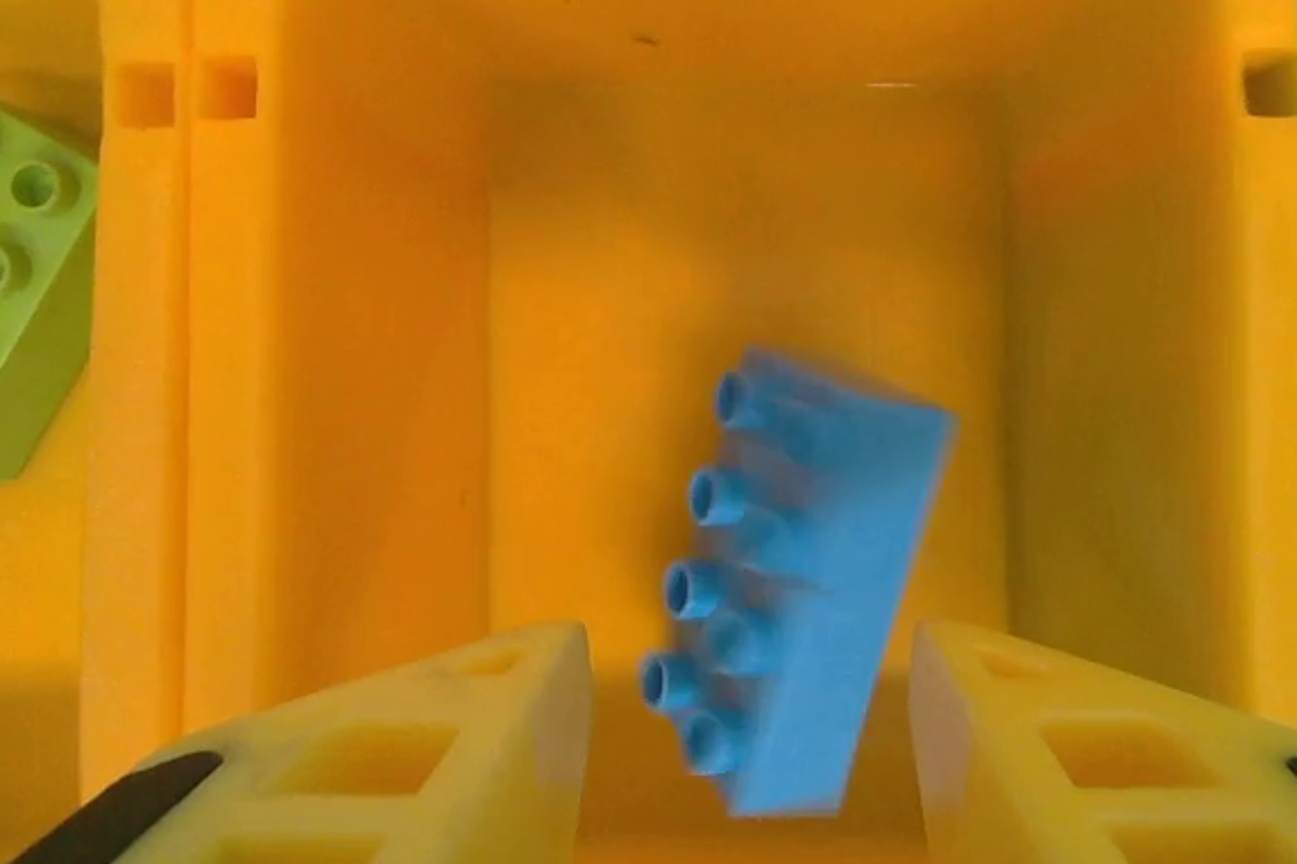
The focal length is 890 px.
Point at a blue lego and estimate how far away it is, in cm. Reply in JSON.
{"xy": [812, 500], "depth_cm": 12.7}
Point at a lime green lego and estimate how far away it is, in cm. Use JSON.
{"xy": [48, 178], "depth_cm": 15.1}
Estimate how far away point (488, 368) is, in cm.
16.6
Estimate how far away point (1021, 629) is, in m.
0.158
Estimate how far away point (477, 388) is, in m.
0.160
